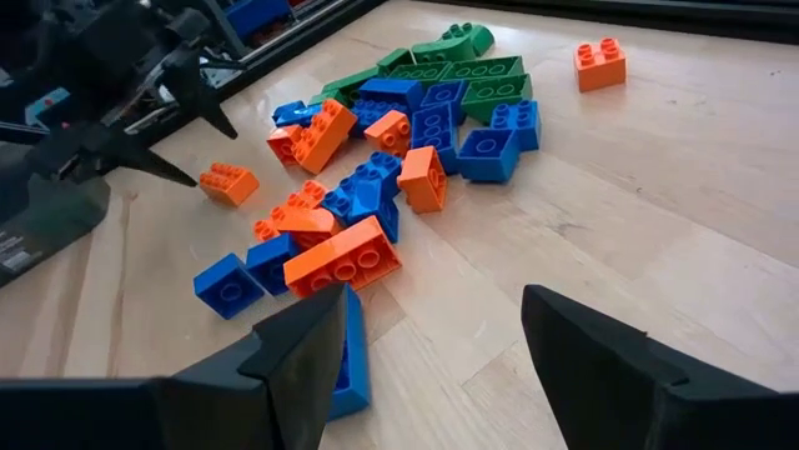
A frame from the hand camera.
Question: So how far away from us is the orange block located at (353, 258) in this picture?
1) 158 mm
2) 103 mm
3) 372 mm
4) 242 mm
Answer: 4)

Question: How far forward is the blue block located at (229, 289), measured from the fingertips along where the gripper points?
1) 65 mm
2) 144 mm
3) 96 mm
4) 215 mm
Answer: 2)

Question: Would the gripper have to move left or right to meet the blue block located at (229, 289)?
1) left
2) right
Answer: 1)

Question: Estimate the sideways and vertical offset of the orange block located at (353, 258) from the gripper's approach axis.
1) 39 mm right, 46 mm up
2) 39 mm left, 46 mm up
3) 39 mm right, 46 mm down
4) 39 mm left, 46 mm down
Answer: 4)

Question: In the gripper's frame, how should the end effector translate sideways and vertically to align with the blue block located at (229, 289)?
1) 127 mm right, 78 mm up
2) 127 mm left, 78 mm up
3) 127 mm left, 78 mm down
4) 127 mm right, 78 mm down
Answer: 3)

